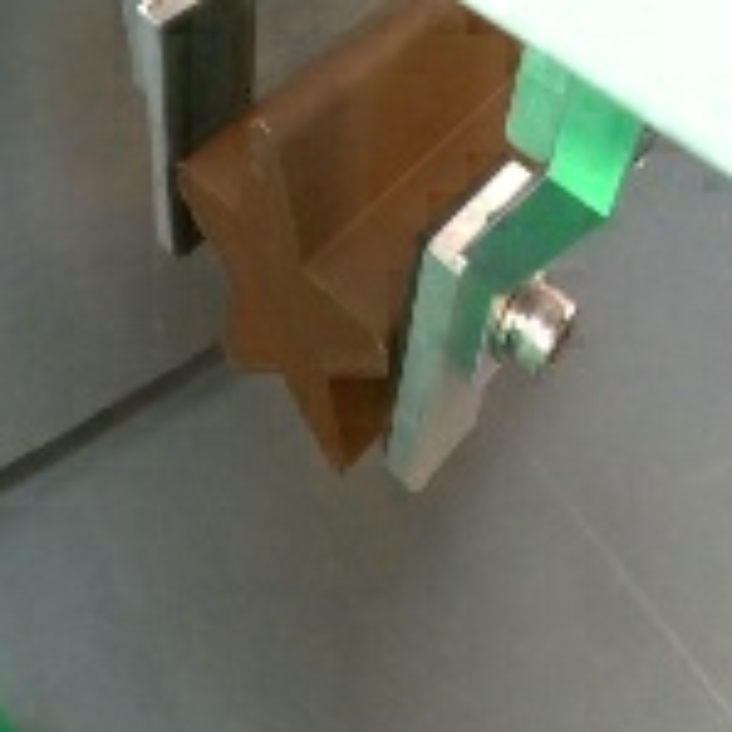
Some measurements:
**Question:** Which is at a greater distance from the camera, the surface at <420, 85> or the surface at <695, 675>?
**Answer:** The surface at <695, 675>.

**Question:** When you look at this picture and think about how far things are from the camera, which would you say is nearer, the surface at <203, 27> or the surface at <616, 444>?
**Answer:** The surface at <203, 27>.

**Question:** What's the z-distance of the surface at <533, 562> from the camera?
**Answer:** About 20.1 cm.

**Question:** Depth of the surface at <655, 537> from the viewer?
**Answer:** About 20.8 cm.

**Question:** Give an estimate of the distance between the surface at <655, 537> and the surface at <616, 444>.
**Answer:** About 2.3 cm.

